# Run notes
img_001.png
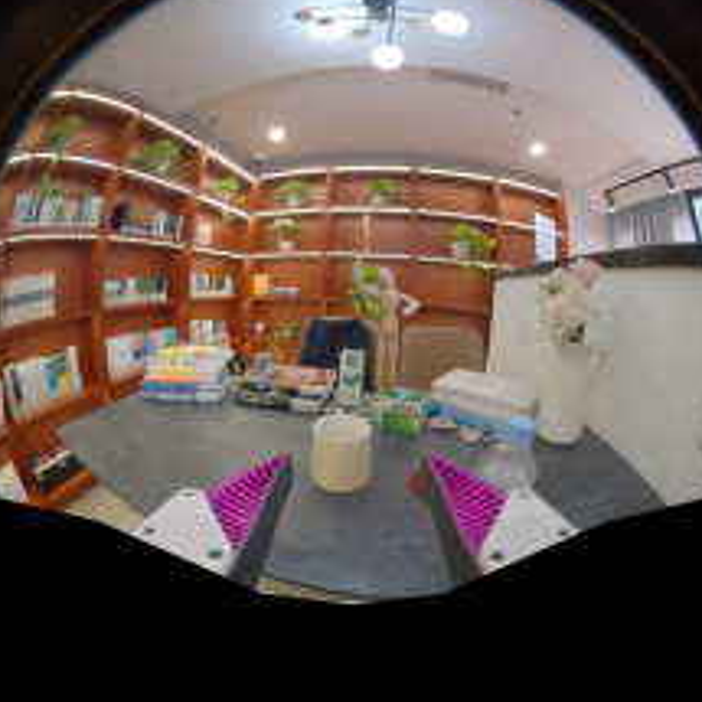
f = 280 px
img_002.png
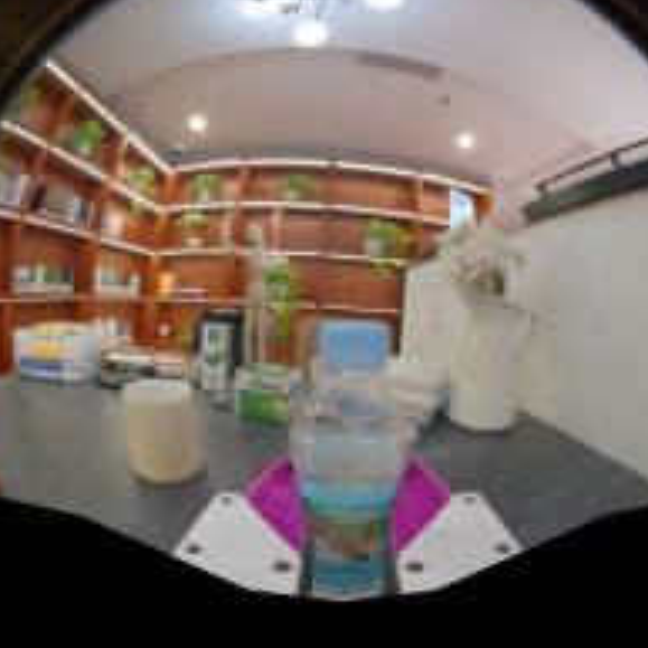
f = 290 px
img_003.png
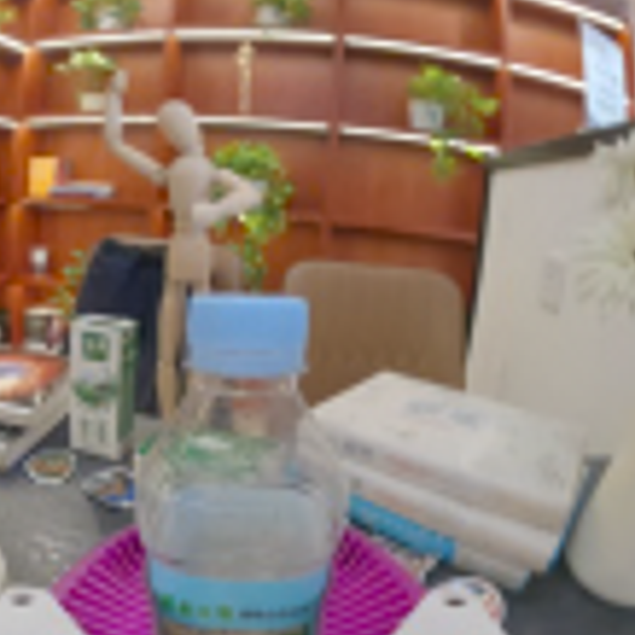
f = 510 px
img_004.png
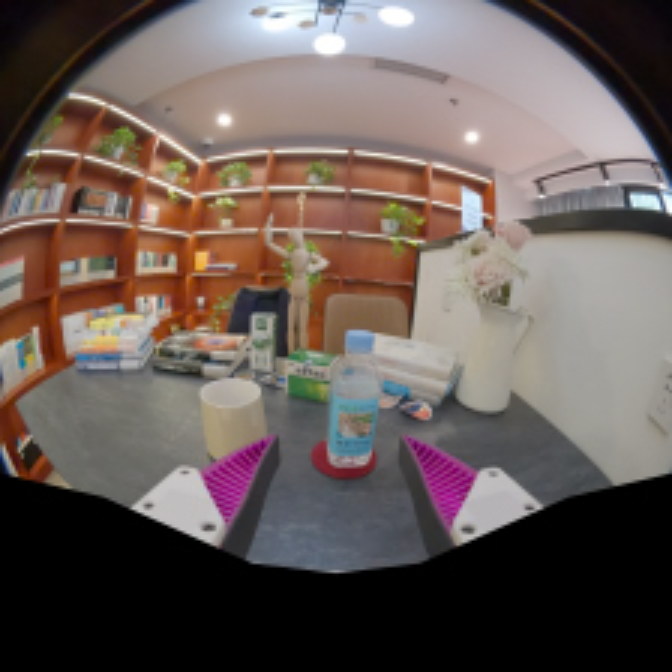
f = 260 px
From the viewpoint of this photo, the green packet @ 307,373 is 46.3 cm away.
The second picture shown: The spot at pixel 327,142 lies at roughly 227.0 cm from the camera.
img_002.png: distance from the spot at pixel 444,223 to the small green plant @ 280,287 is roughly 156.7 cm
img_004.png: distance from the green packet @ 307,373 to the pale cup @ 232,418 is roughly 20.8 cm
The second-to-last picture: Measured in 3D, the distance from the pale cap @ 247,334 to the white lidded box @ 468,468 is 29.8 cm.
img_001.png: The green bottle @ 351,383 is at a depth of 65.7 cm.
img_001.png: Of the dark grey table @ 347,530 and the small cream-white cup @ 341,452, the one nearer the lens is the dark grey table.
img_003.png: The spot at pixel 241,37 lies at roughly 208.3 cm from the camera.
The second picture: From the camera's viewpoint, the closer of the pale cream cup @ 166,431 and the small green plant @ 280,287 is the pale cream cup.
